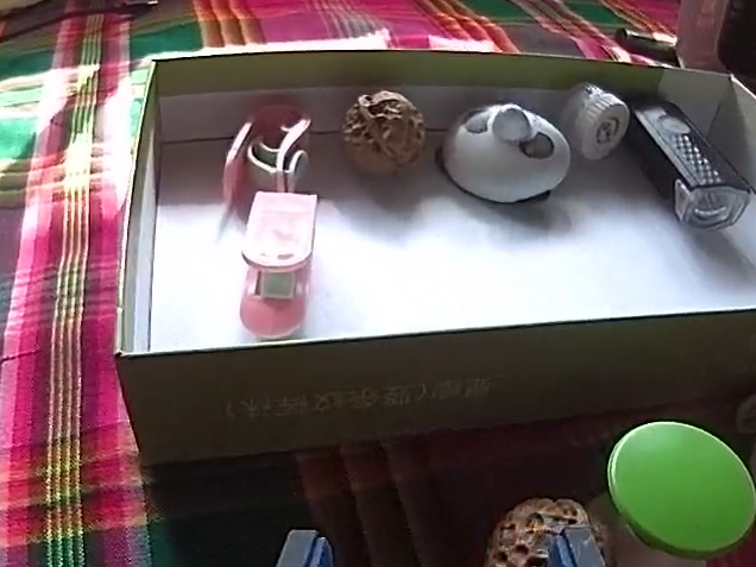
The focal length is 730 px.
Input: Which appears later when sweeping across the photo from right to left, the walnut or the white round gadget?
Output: the walnut
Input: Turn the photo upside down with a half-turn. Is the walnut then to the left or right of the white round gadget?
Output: right
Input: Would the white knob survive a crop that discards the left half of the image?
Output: yes
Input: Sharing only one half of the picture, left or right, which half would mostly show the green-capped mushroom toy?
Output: right
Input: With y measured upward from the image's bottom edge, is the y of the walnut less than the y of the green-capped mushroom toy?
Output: no
